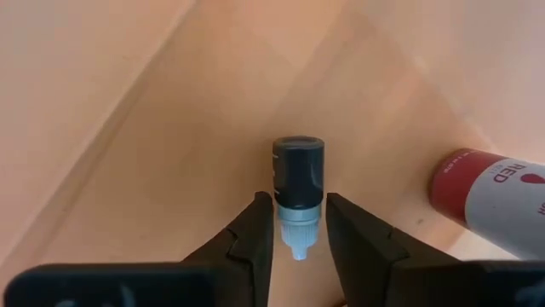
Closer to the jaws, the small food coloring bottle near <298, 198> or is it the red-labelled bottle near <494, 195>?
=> the small food coloring bottle
